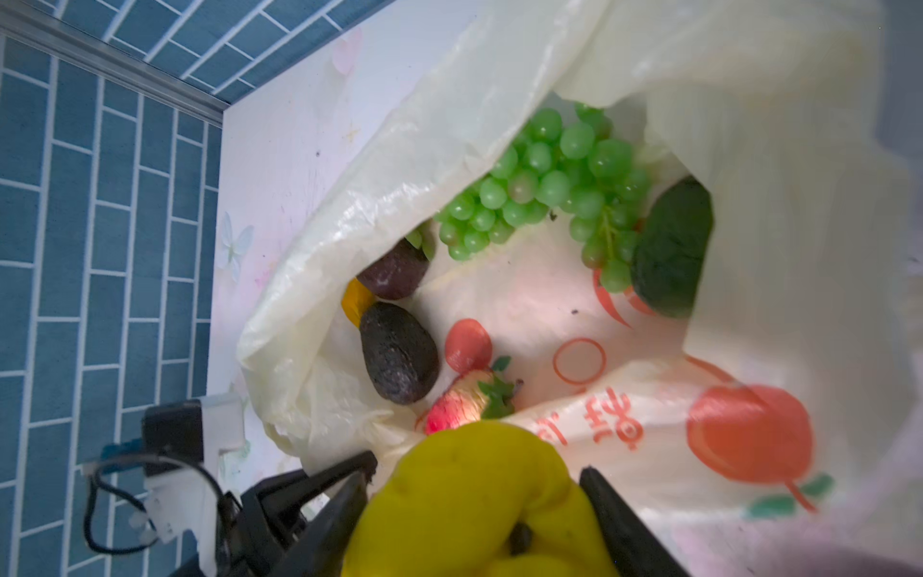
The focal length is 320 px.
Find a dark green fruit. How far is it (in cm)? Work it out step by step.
Location: (399, 345)
Edges: (388, 303), (411, 403)
Span in pixels = √((411 − 388)² + (403 − 303)²) = 103 px
Real span ≈ 7.8 cm
Distance from the camera = focal length × real span ÷ span in pixels = 320 × 7.8 ÷ 103 = 24.2 cm
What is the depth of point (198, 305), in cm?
55.6
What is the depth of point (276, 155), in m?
0.447
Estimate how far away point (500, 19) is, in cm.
11.0
